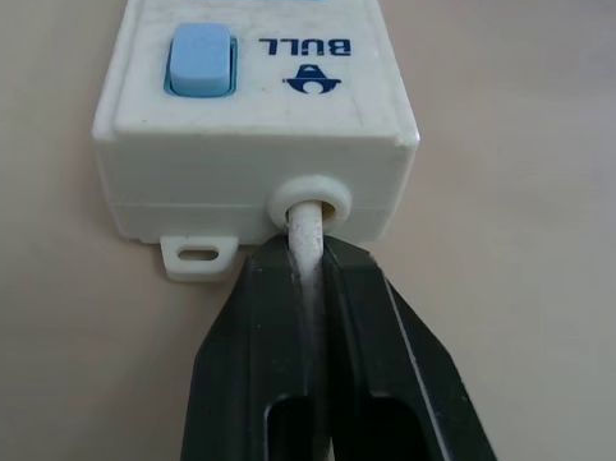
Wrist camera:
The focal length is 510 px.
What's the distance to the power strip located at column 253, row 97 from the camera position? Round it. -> It's 0.09 metres away.
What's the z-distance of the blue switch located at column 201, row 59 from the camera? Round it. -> Looks like 0.09 metres.
